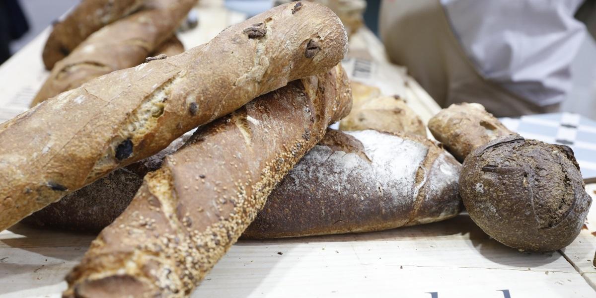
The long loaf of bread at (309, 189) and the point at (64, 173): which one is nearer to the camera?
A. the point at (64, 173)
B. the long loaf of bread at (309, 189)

A. the point at (64, 173)

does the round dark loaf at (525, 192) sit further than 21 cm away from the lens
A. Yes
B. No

A. Yes

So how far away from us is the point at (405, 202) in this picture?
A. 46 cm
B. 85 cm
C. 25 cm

A. 46 cm

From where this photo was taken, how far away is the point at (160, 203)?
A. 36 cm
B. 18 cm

A. 36 cm

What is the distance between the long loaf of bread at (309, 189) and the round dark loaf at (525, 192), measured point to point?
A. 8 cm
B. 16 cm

B. 16 cm

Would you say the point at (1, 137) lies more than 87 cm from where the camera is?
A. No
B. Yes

A. No

